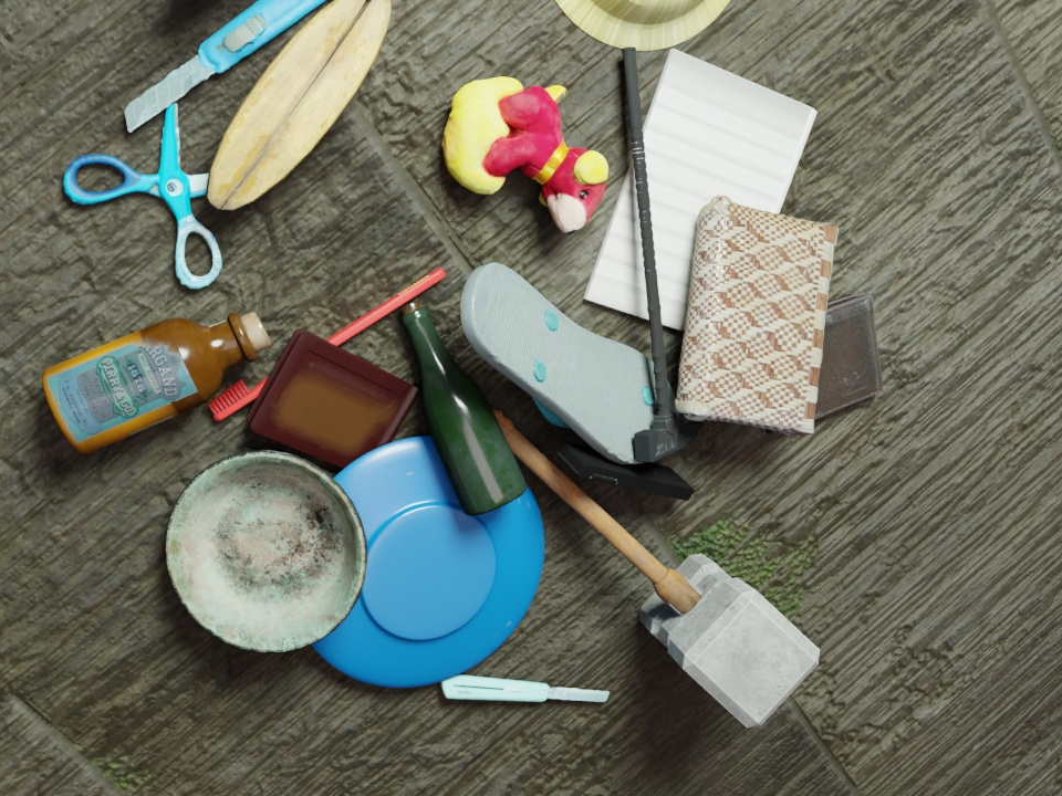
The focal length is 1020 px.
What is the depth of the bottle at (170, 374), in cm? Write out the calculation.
Edge pixels: (53, 417), (263, 327)
Physical size across the line of sight ≈ 16.6 cm
Apparent size = √((263 - 53)² + (417 - 327)²) = 228 px
Distance from the camera = focal length · physical size / apparent size = 1020 · 16.6 / 228 = 74.3 cm
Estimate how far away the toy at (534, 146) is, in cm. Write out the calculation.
Edge pixels: (450, 108), (609, 179)
Physical size across the line of sight ≈ 13.3 cm
Apparent size = √((609 - 450)² + (179 - 108)²) = 174 px
Distance from the camera = focal length · physical size / apparent size = 1020 · 13.3 / 174 = 78.0 cm
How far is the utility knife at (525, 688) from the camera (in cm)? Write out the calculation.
Edge pixels: (441, 687), (609, 692)
Physical size across the line of sight ≈ 15.2 cm
Apparent size = √((609 - 441)² + (692 - 687)²) = 168 px
Distance from the camera = focal length · physical size / apparent size = 1020 · 15.2 / 168 = 92.3 cm
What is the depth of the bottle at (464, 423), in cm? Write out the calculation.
Edge pixels: (404, 307), (500, 508)
Physical size across the line of sight ≈ 17.7 cm
Apparent size = √((500 - 404)² + (508 - 307)²) = 223 px
Distance from the camera = focal length · physical size / apparent size = 1020 · 17.7 / 223 = 81.0 cm
